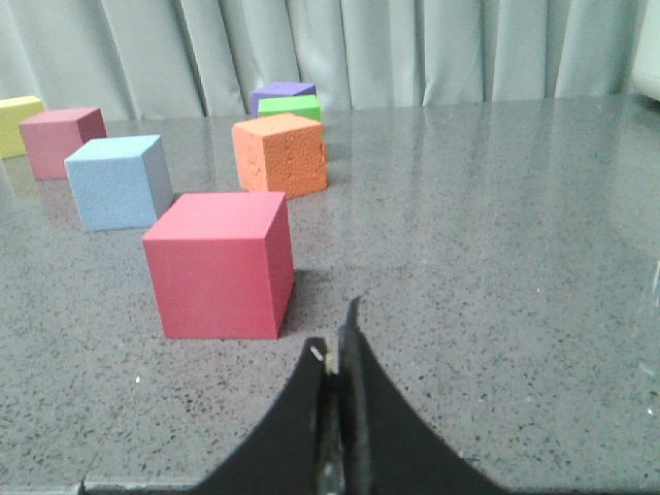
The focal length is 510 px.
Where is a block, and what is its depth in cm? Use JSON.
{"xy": [219, 248], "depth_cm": 24.8}
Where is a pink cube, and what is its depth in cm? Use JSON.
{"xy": [54, 133], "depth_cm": 52.2}
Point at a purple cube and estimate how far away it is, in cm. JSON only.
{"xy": [275, 90], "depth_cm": 61.1}
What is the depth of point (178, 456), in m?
0.206
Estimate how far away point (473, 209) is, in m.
0.403
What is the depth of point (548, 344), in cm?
25.2
